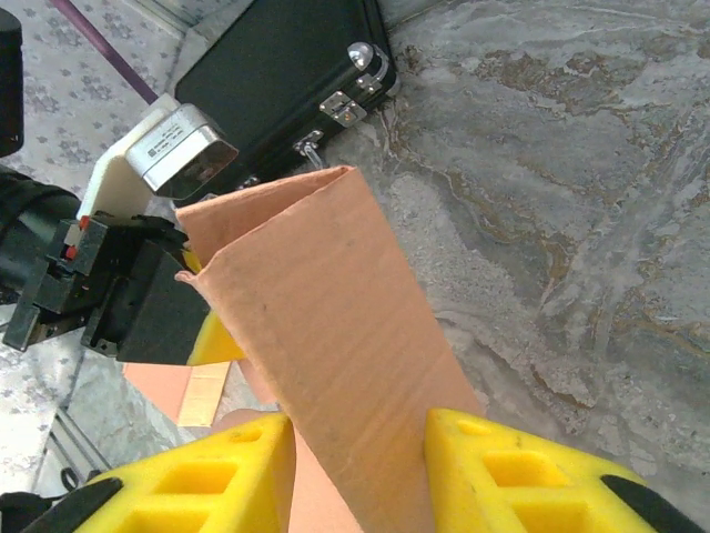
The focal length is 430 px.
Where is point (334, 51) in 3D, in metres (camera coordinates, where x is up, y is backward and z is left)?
(0.184, -0.369, 0.019)

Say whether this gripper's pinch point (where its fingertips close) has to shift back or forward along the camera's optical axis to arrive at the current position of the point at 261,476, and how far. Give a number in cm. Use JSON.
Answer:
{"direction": "back", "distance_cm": 2.7}

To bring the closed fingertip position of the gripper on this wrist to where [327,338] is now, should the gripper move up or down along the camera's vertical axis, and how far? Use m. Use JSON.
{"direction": "up", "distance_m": 0.021}

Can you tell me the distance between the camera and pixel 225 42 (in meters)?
0.508

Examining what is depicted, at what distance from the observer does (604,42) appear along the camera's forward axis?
0.950 ft

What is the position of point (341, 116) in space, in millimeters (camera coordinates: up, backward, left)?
(139, -398, 14)

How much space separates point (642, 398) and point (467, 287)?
123mm

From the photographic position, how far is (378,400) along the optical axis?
0.313ft

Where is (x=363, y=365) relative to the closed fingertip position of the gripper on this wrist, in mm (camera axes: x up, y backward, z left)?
(14, -1, 0)

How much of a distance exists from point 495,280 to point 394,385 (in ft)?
0.718

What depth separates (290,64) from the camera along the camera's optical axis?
1.334 ft

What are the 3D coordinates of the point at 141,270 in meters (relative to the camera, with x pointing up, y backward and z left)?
(-0.002, -0.207, 0.103)

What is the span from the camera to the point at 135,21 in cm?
76.1

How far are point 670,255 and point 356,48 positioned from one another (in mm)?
271

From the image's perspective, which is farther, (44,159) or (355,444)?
(44,159)

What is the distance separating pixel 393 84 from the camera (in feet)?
1.258

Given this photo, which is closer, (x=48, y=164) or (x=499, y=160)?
(x=499, y=160)

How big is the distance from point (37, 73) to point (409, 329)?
82.1 centimetres

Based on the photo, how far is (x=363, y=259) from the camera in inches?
3.86

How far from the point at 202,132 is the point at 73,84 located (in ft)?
2.224

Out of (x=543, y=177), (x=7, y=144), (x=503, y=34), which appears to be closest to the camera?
(x=7, y=144)

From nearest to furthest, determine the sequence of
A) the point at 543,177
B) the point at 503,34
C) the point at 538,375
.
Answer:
1. the point at 538,375
2. the point at 543,177
3. the point at 503,34

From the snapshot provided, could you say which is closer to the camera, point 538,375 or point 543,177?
point 538,375

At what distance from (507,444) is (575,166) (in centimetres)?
25.9

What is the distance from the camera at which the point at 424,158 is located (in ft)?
1.195

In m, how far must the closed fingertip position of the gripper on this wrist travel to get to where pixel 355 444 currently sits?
0.004

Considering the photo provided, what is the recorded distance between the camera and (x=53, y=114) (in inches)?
27.11
